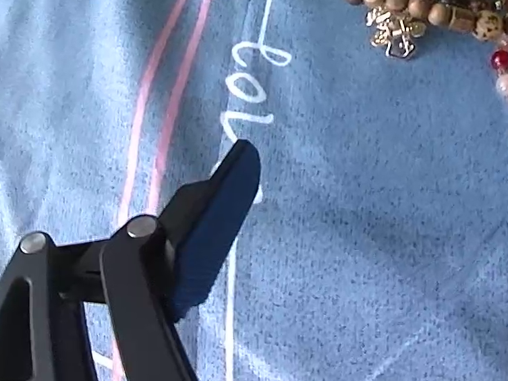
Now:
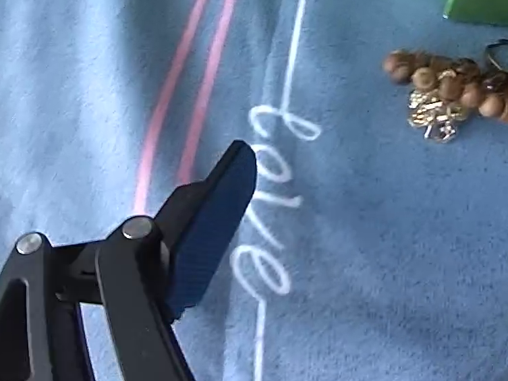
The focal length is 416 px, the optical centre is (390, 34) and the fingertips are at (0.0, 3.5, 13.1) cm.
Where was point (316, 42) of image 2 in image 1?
out of view
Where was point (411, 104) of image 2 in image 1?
[368, 21]
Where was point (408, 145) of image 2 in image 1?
[371, 63]
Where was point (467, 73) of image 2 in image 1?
out of view
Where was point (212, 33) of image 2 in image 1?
out of view
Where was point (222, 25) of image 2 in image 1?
out of view
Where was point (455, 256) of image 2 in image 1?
[419, 163]
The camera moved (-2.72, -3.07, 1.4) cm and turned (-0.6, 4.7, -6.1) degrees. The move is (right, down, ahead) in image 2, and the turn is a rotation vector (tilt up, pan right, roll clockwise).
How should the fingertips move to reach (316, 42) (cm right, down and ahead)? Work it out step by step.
Same point in image 1: out of view, so can't triangulate
Depth ≈ 16.0 cm
Right of the camera = (x - centre x) · depth / focal length = (316 - 390) · 16.0 / 416 = -2.8 cm
Down from the camera = (y - centre y) · depth / focal length = (42 - 34) · 16.0 / 416 = 0.3 cm
From the fingertips = (right, down, depth) - fingertips = (-2.8, 0.3, 16.0) - (0.0, 3.5, 13.1) = (-2.8, -3.2, 2.9) cm
Between the fingers? no
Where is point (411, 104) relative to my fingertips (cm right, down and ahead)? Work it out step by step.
Same point in image 1: (368, 21)
Lens distortion: small
With the camera's turn undone = (368, 21) rotated by (0.6, -4.7, 6.1) degrees = (335, 12)
Shift in y = 12 - 104 = -92 px
Pixels from centre = 12 - 34 = -22 px
Depth = (focal length · move down - pixels from centre · move ahead) / shift = (416 · (-3.07) - (-22) · 1.4) / (-92) = (-1277.12 - (-30.8)) / (-92) = -1246.32 / (-92) = 13.5 cm
Right of the camera = (x - centre x) · depth / focal length = (411 - 390) · 13.5 / 416 = 0.7 cm
Down from the camera = (y - centre y) · depth / focal length = (104 - 34) · 13.5 / 416 = 2.3 cm
From the fingertips = (right, down, depth) - fingertips = (0.7, 2.3, 13.5) - (0.0, 3.5, 13.1) = (0.7, -1.2, 0.4) cm
Between the fingers? maybe
